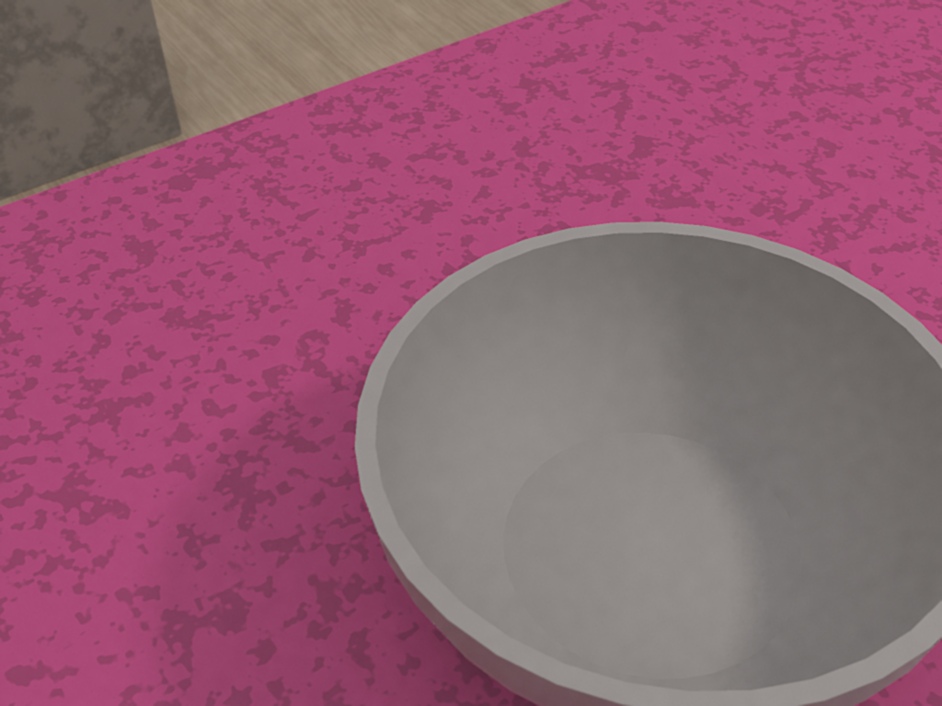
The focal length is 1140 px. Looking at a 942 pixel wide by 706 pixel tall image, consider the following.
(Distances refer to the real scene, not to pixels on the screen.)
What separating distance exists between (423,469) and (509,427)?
0.91 inches

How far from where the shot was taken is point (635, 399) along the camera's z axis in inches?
8.33

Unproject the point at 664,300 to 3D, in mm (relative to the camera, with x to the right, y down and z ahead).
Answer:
(35, -10, 209)

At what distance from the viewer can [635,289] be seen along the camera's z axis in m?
0.21

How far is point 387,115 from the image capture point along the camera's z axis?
29.3 cm

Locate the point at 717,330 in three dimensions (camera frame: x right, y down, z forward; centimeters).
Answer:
(4.5, -0.4, 20.8)

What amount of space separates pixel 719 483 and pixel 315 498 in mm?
72

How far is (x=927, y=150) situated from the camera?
0.915 feet

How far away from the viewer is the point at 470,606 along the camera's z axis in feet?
0.57

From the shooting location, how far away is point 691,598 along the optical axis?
0.18 meters

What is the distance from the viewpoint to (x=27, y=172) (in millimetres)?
1632

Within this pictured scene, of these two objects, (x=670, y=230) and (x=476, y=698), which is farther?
(x=670, y=230)

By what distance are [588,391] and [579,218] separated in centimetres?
6.4

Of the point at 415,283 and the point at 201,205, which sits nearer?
the point at 415,283

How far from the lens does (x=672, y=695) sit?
0.14 metres

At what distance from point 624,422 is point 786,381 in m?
0.03

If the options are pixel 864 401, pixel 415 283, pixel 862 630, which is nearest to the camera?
pixel 862 630
